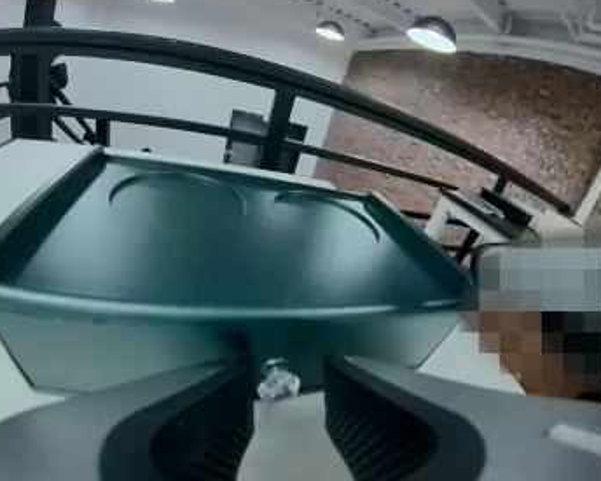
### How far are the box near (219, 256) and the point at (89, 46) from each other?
roughly 82cm

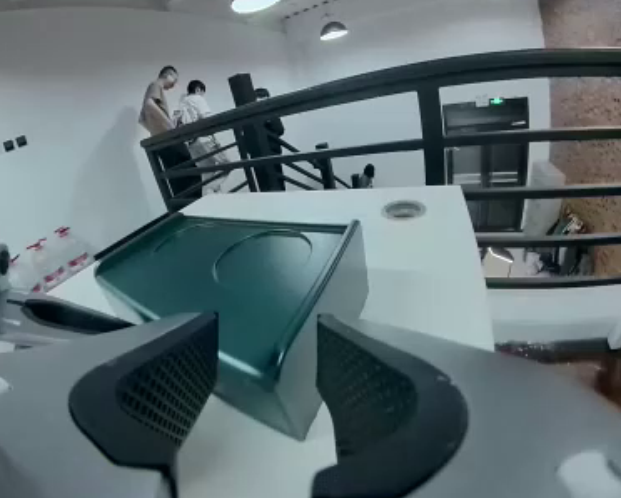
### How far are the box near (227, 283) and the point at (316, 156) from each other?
roughly 79cm

